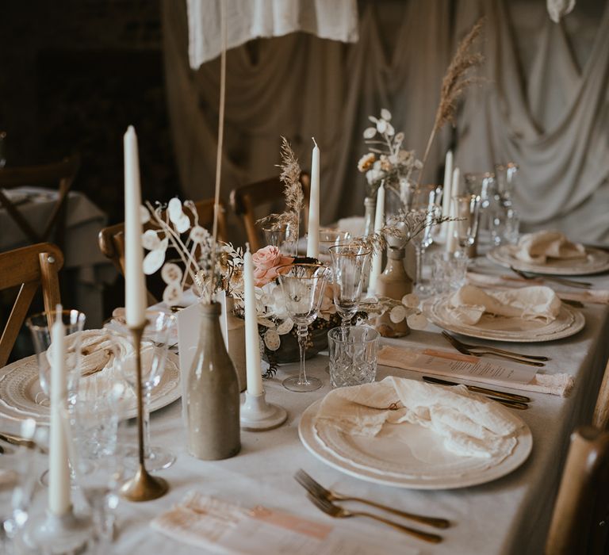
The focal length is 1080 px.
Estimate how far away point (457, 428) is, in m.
1.30
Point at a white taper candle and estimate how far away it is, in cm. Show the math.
Location: (56, 425)
Edges: (58, 304), (58, 515)
Size in the image = 515 - 304 = 211 px
Actual size: about 20.5 cm
Depth = focal length * actual size / size in the image = 1080 * 20.5 / 211 = 104.9 cm
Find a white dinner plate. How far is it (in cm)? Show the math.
Location: (406, 455)
Edges: (303, 444), (522, 463)
Size in the image = sqrt((522 - 303)^2 + (463 - 444)^2) = 220 px
Actual size: about 25.6 cm
Depth = focal length * actual size / size in the image = 1080 * 25.6 / 220 = 125.7 cm
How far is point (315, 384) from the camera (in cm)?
150.4
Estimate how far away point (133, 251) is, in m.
1.13
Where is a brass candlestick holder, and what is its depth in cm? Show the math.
Location: (142, 476)
Edges: (135, 326), (143, 500)
Size in the image = sqrt((143 - 135)^2 + (500 - 326)^2) = 174 px
Actual size: about 19.4 cm
Depth = focal length * actual size / size in the image = 1080 * 19.4 / 174 = 120.4 cm
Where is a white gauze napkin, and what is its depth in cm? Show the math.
Location: (426, 411)
Edges: (324, 399), (518, 428)
Size in the image = sqrt((518 - 324)^2 + (428 - 399)^2) = 196 px
Actual size: about 24.3 cm
Depth = focal length * actual size / size in the image = 1080 * 24.3 / 196 = 133.9 cm
